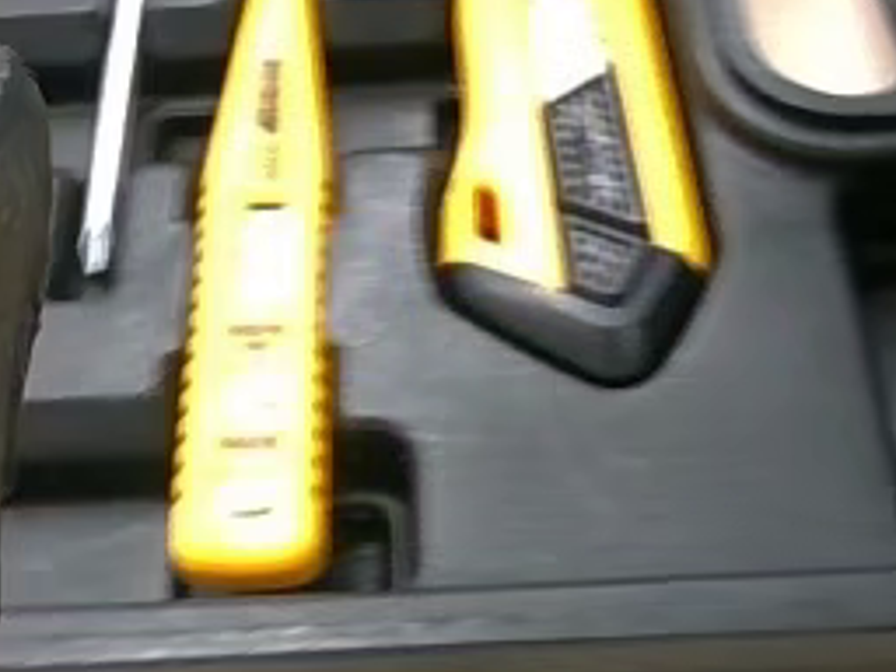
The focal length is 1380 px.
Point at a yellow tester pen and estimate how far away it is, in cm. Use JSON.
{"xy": [246, 530], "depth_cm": 16.3}
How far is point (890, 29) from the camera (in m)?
0.216
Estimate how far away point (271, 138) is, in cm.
19.7
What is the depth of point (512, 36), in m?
0.203
